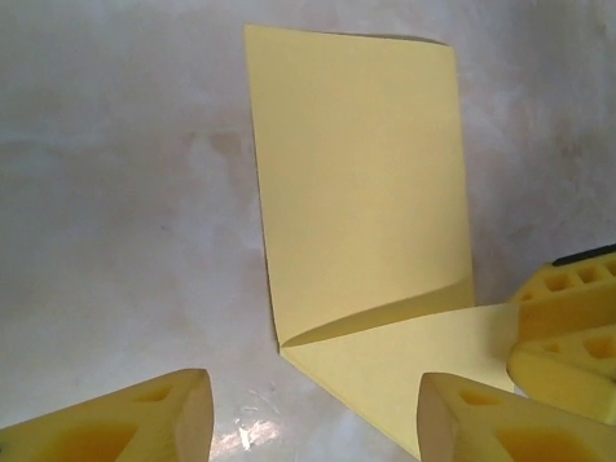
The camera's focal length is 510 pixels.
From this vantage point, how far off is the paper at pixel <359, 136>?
0.176 metres.

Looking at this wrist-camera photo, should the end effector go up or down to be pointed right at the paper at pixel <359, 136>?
Up.

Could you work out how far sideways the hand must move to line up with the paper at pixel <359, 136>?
Right: 0.015 metres.

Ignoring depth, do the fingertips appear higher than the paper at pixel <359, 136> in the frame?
No.

